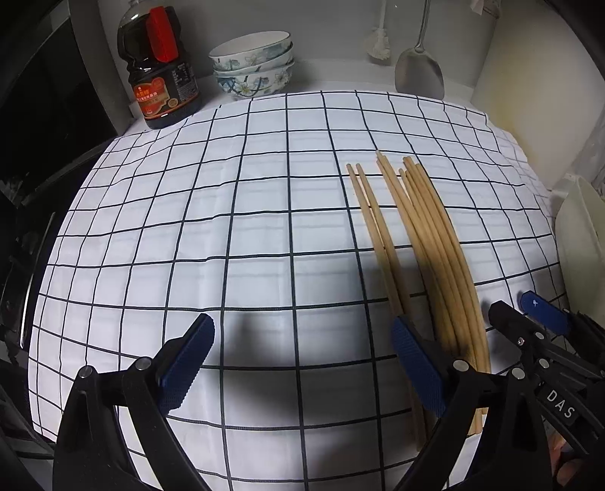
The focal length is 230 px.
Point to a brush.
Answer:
(378,41)

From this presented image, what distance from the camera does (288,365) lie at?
12.8 cm

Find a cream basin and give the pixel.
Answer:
(582, 241)

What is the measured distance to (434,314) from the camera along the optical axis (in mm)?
138

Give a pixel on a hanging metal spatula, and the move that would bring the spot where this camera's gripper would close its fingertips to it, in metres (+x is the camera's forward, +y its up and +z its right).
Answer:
(419, 75), offset (0.110, 0.302, 0.178)

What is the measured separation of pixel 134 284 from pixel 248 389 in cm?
12.5

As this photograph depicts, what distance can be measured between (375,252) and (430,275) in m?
0.05

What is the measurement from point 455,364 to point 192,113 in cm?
40.3

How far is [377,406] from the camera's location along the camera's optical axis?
114 mm

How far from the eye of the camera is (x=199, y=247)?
16.9 centimetres

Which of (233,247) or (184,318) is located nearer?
(184,318)

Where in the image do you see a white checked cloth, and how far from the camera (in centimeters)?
(227, 234), 17.4 centimeters

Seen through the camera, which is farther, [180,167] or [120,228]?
[180,167]

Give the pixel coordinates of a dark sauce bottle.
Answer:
(160, 64)

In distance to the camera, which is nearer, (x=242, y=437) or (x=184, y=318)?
(x=242, y=437)

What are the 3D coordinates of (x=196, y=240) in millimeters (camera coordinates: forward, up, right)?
(173, 10, -85)

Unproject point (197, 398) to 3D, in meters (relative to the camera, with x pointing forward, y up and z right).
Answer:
(0.114, -0.092, -0.066)

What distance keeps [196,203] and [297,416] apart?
186 millimetres

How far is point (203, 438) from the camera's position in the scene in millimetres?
100

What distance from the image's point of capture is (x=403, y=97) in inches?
9.95

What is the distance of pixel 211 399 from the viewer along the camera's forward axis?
4.52 inches

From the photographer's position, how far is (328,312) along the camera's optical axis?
0.14m
